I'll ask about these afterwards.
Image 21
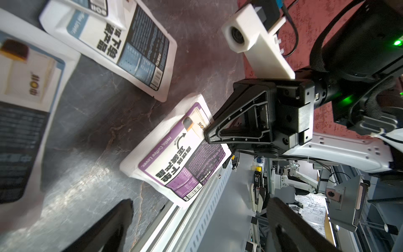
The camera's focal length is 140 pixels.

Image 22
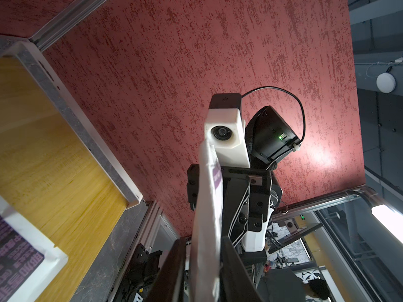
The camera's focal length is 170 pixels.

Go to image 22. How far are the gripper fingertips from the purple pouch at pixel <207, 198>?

Distance from the claw tips to the purple pouch at pixel <207, 198> is estimated at 2.4 centimeters.

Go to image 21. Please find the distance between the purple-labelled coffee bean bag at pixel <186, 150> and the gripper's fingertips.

The purple-labelled coffee bean bag at pixel <186, 150> is located 6.0 centimeters from the end effector's fingertips.

